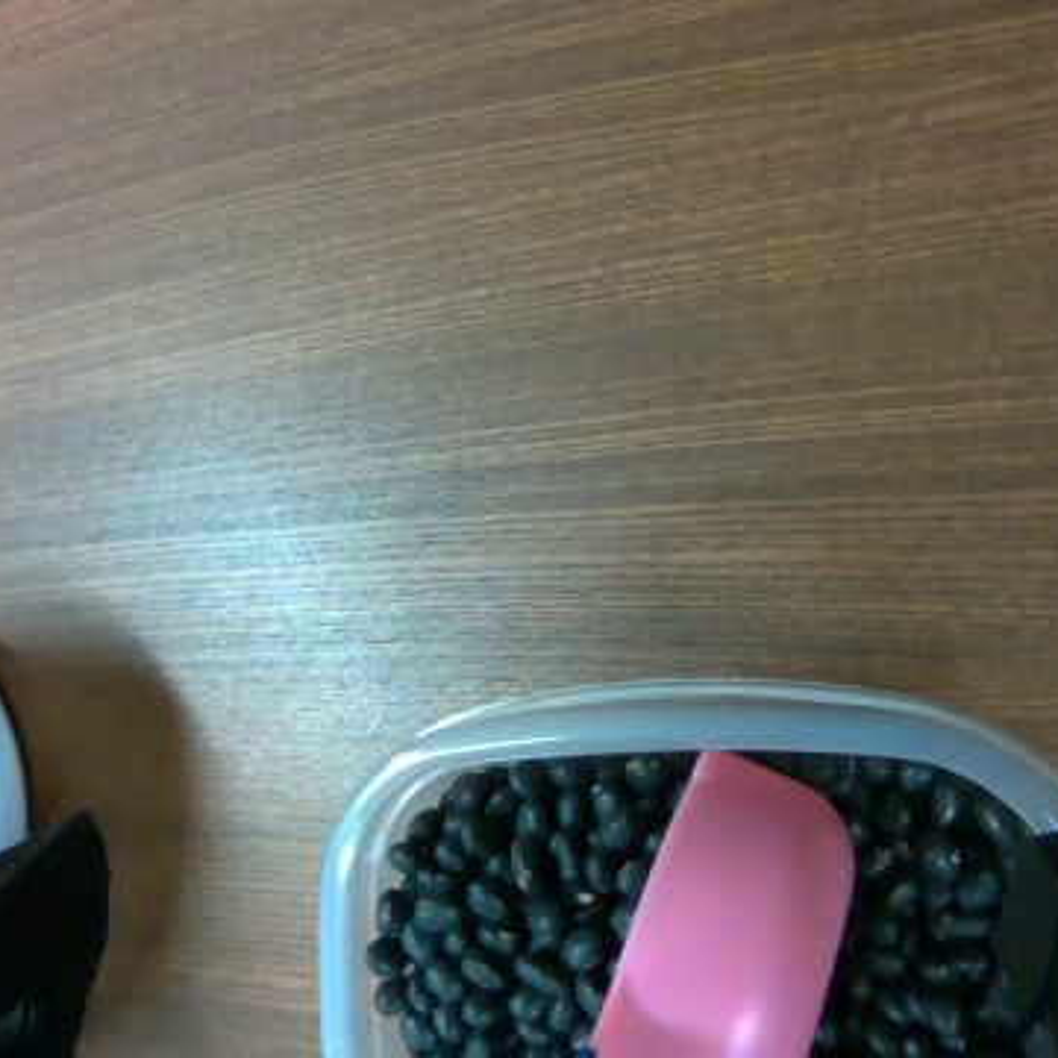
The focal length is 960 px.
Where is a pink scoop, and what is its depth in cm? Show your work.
Position in the image: (733, 944)
Endpoints: (644, 898), (833, 964)
Size in pixels = √((833 - 644)² + (964 - 898)²) = 200 px
Physical size ≈ 3.6 cm
Distance from the camera = focal length · physical size / size in pixels = 960 · 3.6 / 200 = 17.3 cm
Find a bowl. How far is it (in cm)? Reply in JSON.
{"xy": [680, 715], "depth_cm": 18.4}
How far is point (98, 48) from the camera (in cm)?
36.3
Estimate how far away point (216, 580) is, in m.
0.319
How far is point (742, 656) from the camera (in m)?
0.251
